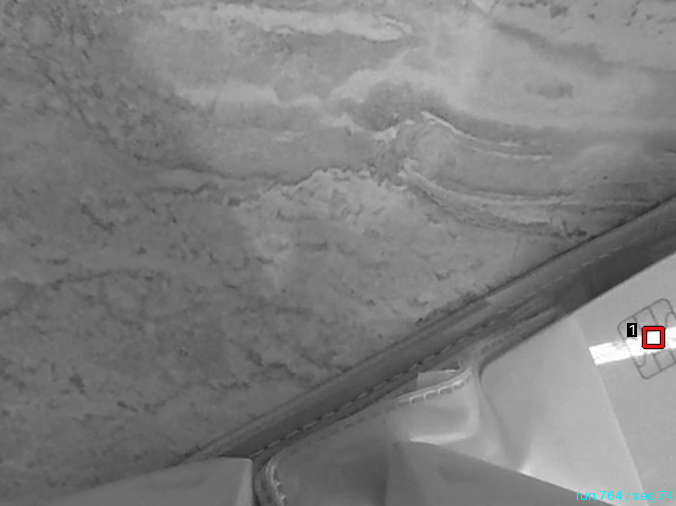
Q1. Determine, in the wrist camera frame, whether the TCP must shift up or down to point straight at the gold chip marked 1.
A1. up

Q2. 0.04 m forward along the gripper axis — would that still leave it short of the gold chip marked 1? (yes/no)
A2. no

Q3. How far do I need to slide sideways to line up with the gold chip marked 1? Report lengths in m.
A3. 0.057 m right

